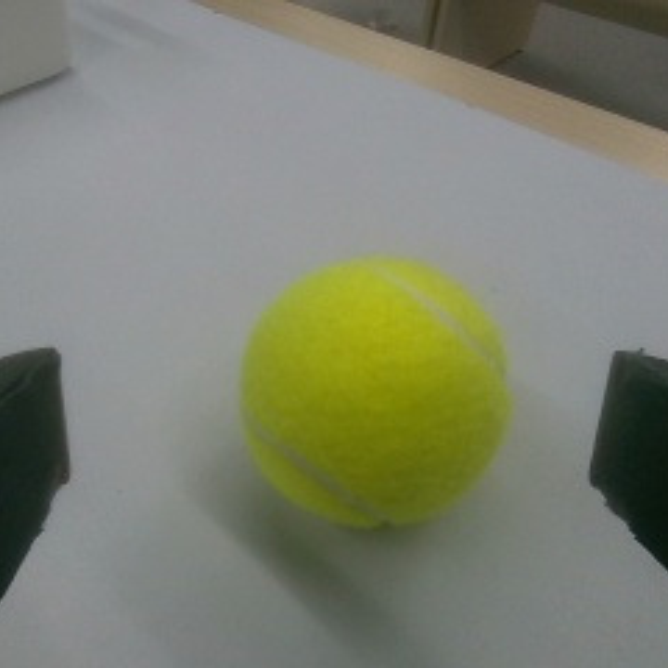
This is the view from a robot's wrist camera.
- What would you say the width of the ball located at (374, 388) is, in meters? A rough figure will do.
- 0.06 meters
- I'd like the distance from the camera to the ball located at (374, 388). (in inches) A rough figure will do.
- 5 inches
